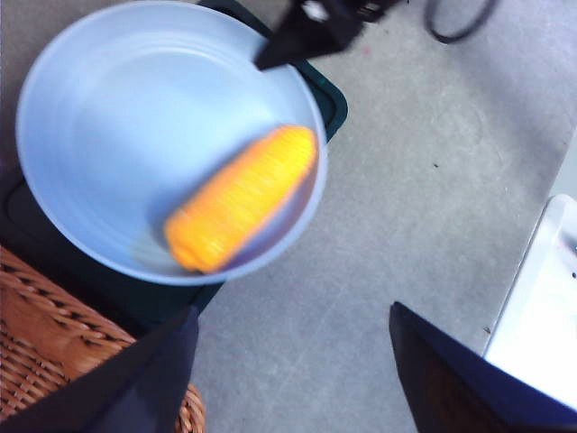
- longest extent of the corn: 138 mm.
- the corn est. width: 50 mm.
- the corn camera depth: 269 mm.
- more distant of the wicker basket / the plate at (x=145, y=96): The plate.
